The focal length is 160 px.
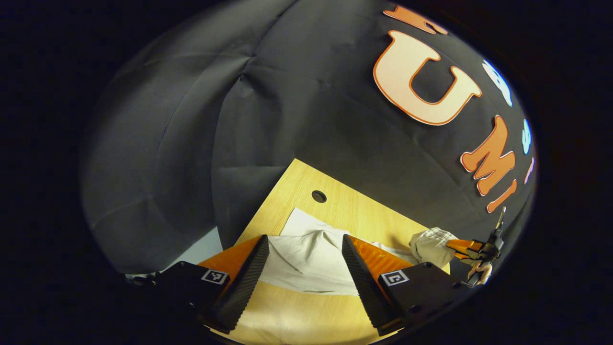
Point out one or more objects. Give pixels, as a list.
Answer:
- trousers (306,258)
- bunched waist (431,244)

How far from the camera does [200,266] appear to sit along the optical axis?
2.49 inches

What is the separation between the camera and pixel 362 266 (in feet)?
0.275

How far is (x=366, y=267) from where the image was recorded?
0.082 m

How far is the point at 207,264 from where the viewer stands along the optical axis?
0.072 meters

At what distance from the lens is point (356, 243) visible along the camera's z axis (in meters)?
0.122

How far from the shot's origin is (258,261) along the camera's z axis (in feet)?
0.337

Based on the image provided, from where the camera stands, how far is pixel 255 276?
8.7 cm

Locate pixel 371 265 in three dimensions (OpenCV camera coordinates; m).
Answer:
(0.046, 0.072, 0.083)

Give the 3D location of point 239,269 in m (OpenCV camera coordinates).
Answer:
(-0.043, 0.069, 0.075)

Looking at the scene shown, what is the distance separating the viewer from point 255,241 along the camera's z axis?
12.6 cm
